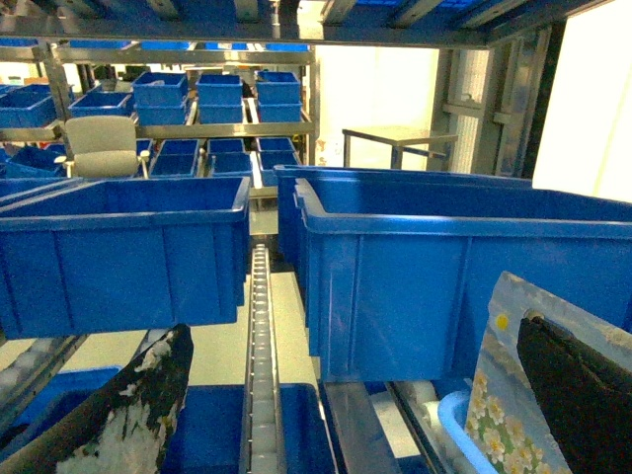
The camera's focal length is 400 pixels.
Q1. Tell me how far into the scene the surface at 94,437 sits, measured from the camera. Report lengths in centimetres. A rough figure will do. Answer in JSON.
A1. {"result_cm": 6}

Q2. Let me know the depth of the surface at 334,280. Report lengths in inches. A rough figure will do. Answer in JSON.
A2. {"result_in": 14}

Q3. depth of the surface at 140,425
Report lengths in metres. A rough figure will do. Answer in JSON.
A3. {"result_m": 0.08}

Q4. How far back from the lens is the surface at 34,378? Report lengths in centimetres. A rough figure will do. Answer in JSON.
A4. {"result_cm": 48}

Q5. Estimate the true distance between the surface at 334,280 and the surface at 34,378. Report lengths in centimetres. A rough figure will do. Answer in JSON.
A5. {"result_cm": 40}

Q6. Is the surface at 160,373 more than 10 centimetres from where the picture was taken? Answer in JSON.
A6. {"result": false}

